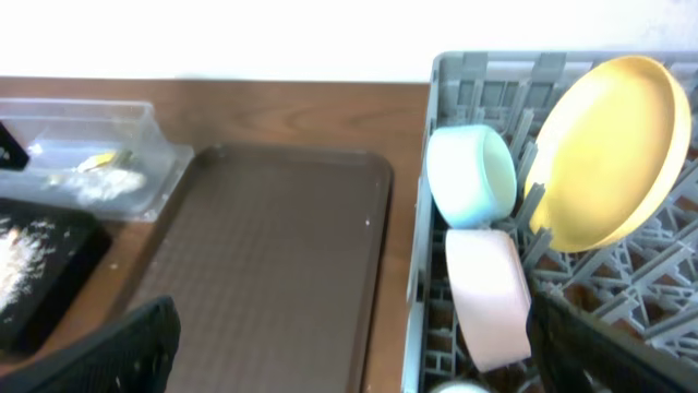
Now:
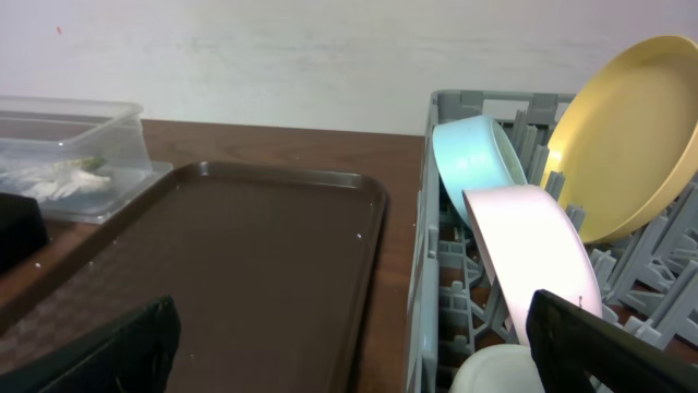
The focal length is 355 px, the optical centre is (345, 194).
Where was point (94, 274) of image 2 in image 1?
[160, 274]
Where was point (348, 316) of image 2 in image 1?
[361, 303]
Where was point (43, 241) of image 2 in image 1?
[109, 244]
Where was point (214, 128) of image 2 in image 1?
[219, 87]
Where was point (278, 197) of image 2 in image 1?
[293, 179]
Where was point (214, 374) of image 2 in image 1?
[269, 357]
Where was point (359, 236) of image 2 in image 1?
[367, 223]
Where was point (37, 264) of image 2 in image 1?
[113, 266]
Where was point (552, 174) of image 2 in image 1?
[534, 186]
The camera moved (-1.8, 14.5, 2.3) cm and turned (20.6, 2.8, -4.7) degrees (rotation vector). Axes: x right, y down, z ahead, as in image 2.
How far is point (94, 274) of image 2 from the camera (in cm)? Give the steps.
Match in image 1: (160, 274)
Lens distortion: small
Corrected for the turn = (160, 274) rotated by (-20.6, -2.8, 4.7) degrees = (92, 411)
Disparity in y = 411 − 274 = 137 px
Pixels from centre = 411 − 194 = 217 px
Depth = (focal length × move down − pixels from centre × move ahead) ÷ disparity = (355 × 14.5 − 217 × 2.3) ÷ 137 = (5147.5 − 499.1) ÷ 137 = 4648.4 ÷ 137 = 33.9 cm
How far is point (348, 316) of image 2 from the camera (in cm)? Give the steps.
Match in image 1: (361, 303)
Lens distortion: small
Corrected for the turn = (361, 303) rotated by (-20.6, -2.8, 4.7) degrees = (328, 468)
Disparity in y = 468 − 316 = 152 px
Pixels from centre = 468 − 194 = 274 px
Depth = (focal length × move down − pixels from centre × move ahead) ÷ disparity = (355 × 14.5 − 274 × 2.3) ÷ 152 = (5147.5 − 630.2) ÷ 152 = 4517.3 ÷ 152 = 29.7 cm
